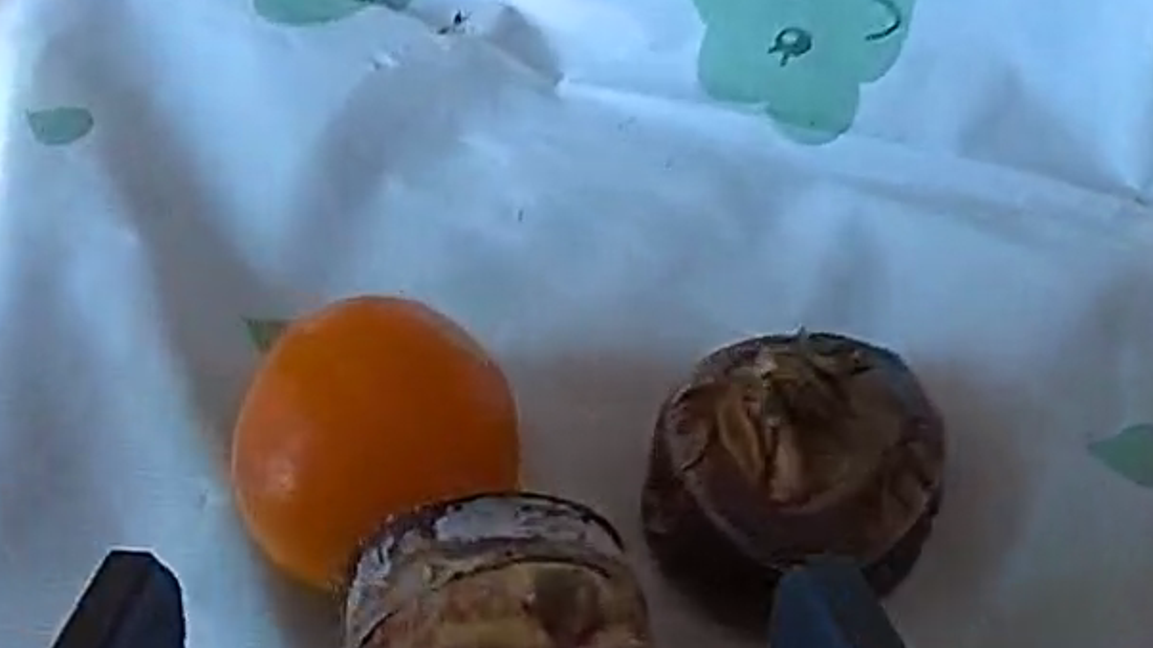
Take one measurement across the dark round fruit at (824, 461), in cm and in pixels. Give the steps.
True size ≈ 4.0 cm
Edge pixels: (640, 515), (944, 427)
Size in the image = √((944 − 640)² + (515 − 427)²) = 316 px
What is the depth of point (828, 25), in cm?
21.2
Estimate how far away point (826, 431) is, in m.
0.135
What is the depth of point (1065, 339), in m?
0.160
